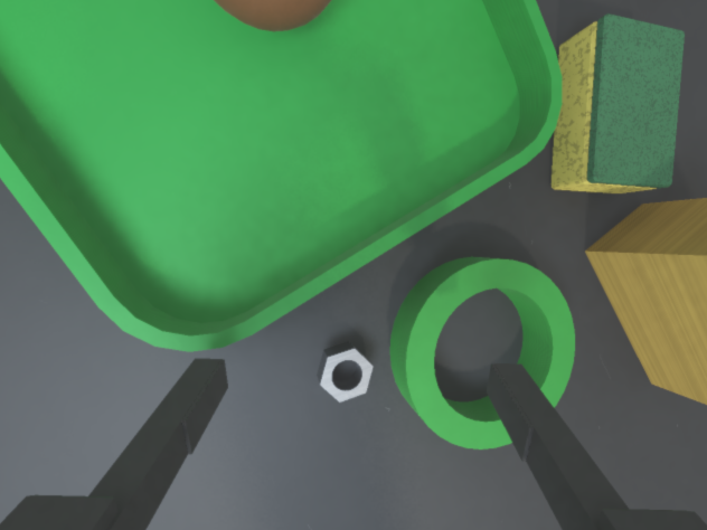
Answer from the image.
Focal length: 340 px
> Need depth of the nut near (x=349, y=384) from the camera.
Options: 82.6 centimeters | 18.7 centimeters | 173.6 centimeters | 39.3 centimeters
18.7 centimeters
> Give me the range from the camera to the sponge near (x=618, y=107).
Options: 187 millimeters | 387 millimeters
187 millimeters
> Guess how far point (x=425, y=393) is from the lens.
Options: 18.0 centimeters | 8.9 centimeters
18.0 centimeters
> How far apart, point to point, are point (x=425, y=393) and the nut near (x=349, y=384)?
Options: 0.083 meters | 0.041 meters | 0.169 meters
0.041 meters
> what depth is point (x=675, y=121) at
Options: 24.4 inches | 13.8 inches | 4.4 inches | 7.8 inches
7.8 inches
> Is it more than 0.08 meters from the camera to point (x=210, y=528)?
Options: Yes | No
Yes
